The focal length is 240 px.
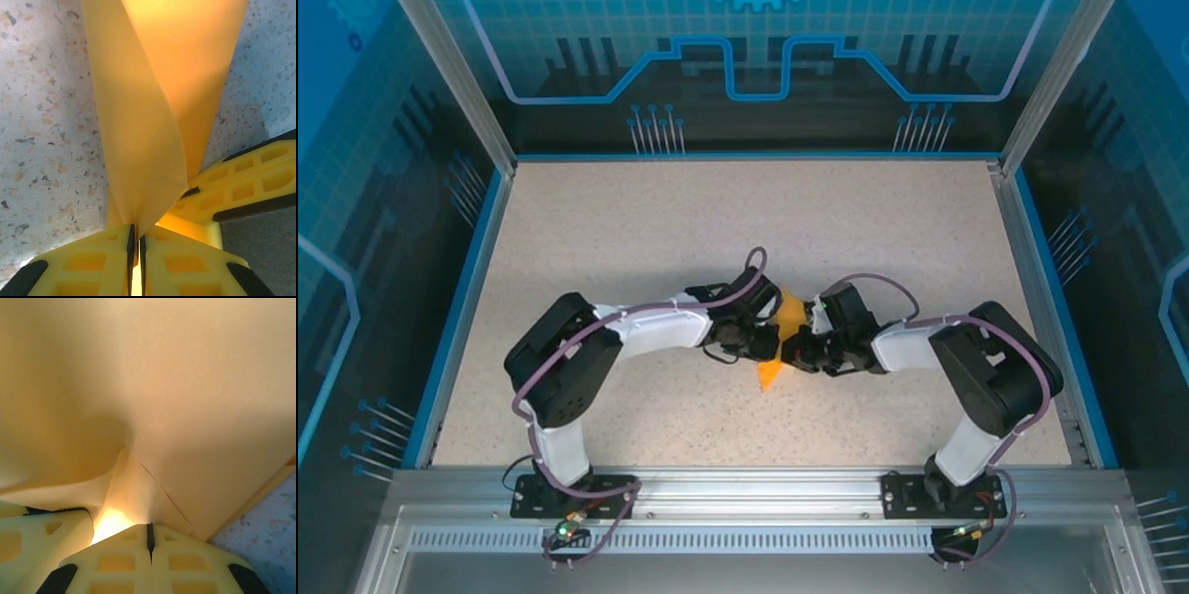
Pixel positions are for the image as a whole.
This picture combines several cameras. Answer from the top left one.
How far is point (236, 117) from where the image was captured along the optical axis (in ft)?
0.409

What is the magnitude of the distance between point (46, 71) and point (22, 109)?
1.7 cm

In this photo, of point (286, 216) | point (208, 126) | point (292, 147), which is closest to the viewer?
point (286, 216)

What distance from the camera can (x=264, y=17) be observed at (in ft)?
0.400

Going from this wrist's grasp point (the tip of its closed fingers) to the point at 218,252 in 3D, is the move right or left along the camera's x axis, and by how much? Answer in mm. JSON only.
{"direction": "right", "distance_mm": 24}

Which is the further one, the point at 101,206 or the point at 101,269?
the point at 101,206

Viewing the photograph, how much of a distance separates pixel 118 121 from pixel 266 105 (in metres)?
0.083

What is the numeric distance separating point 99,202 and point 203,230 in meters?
0.046

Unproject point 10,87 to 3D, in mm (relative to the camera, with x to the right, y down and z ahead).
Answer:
(-50, -22, 84)

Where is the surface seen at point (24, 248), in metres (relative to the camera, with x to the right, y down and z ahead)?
(-0.050, 0.041, 0.094)

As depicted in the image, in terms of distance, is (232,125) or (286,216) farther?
(232,125)

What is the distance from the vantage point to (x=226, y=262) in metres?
0.063

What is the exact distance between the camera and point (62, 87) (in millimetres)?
91

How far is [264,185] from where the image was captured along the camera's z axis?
83 mm

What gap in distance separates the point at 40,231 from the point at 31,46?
0.238 feet

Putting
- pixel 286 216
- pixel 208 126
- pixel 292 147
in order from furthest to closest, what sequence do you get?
pixel 208 126 > pixel 292 147 > pixel 286 216

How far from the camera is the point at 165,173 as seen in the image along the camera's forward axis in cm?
11.1

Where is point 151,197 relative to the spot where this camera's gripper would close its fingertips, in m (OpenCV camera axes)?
(0.006, -0.013, 0.012)

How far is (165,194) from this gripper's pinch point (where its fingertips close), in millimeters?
24

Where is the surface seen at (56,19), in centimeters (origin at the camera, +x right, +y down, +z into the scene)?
(-3.4, -4.8, 8.7)

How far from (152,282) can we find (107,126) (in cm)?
6.0

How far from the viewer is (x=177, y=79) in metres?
0.106

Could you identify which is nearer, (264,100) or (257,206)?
(257,206)

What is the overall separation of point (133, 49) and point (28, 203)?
0.074 meters

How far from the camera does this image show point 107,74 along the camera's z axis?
3.61 inches

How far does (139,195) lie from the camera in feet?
0.337

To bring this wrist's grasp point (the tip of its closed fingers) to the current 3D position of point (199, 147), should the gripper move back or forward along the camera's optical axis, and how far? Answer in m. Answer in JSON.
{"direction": "forward", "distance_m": 0.024}
